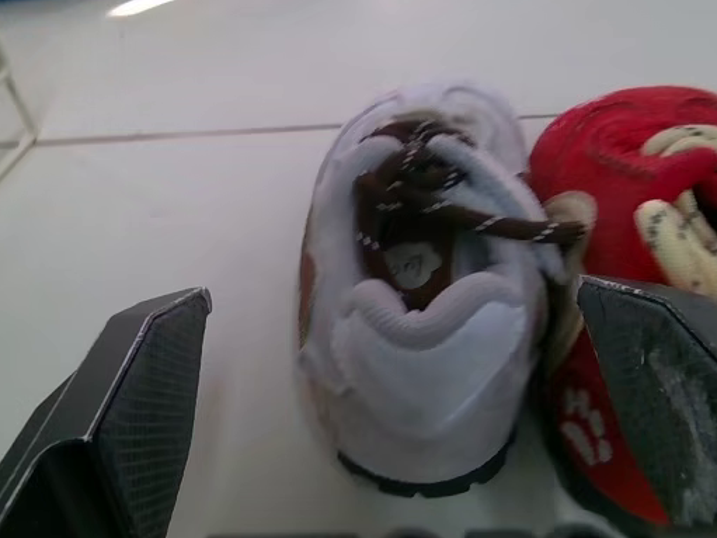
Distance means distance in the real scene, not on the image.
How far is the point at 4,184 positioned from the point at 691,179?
0.839 ft

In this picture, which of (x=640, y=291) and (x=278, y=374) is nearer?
(x=640, y=291)

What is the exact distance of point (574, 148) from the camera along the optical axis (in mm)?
140

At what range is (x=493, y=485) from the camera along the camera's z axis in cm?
13.1

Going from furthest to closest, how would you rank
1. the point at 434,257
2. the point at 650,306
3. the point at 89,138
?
the point at 89,138, the point at 434,257, the point at 650,306

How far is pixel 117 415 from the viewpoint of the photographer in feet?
0.21

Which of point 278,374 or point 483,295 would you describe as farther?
point 278,374

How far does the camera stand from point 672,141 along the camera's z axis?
132mm

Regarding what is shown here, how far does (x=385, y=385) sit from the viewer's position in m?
0.10

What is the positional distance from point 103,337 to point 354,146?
0.08 metres

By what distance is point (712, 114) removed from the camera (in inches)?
5.81

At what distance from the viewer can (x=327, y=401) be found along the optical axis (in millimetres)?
115

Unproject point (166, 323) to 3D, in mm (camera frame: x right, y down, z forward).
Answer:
(-29, 8, 80)

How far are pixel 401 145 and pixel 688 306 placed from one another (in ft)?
0.23

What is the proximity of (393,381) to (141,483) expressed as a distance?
49 mm

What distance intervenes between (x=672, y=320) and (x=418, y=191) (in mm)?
57

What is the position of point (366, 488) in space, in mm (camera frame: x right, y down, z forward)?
(2, 54, 132)

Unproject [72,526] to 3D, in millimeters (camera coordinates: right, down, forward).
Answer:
(-33, 29, 59)

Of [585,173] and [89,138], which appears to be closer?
[585,173]

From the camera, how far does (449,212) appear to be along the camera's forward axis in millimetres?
115

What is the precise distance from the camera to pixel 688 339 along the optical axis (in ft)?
0.24

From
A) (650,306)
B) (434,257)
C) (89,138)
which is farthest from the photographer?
(89,138)

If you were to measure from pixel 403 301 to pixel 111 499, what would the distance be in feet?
0.20
